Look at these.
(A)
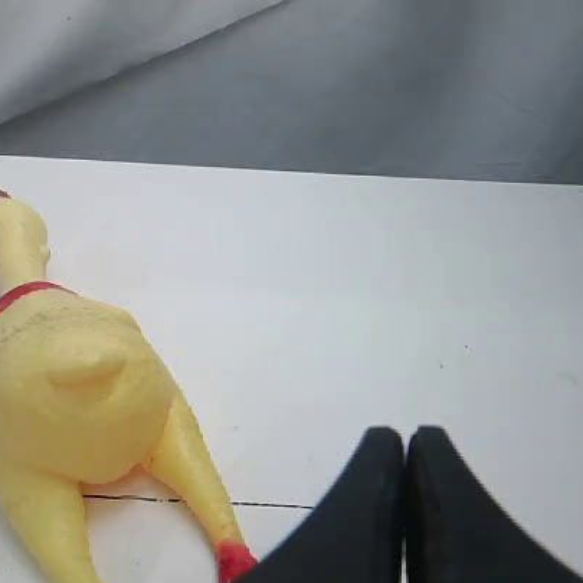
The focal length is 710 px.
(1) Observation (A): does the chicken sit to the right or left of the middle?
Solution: Left.
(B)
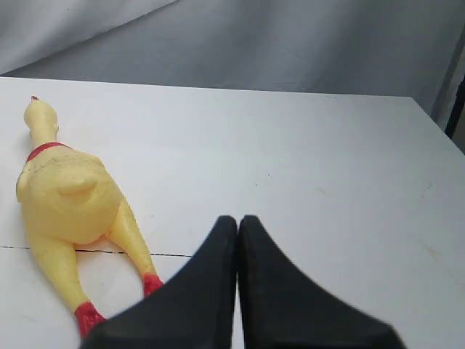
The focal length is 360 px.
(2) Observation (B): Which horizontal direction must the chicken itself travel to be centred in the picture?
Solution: Right.
